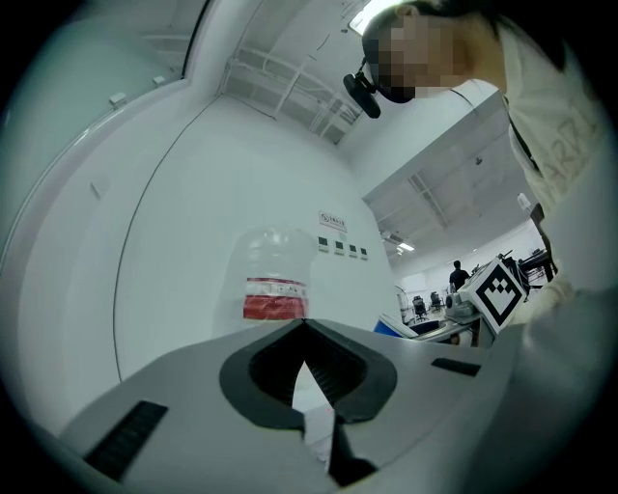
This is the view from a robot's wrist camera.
- the spot at pixel (308, 162) camera range: 133.6 centimetres
- nearer the camera, the spot at pixel (240, 139) or the spot at pixel (265, 245): the spot at pixel (265, 245)
- the spot at pixel (308, 162) / the spot at pixel (273, 247) distance: 125.1 centimetres
- extra camera distance the spot at pixel (401, 170) compared to the spot at pixel (273, 247): 83.1 centimetres
- the spot at pixel (416, 162) distance from lens: 112.7 centimetres
- depth at the spot at pixel (207, 336): 39.4 centimetres
